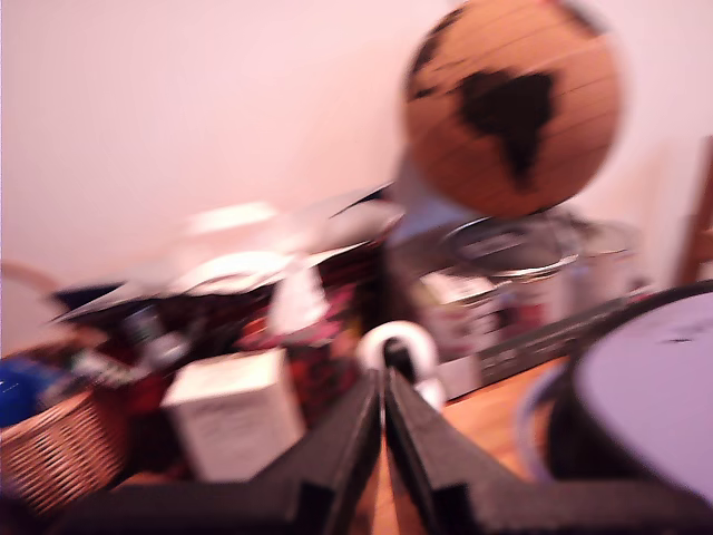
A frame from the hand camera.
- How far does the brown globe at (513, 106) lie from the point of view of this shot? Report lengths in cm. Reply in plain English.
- It's about 48.1 cm away.
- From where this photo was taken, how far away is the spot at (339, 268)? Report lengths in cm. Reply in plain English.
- Its depth is about 53.5 cm.
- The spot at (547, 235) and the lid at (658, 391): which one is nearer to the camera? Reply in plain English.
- the lid at (658, 391)
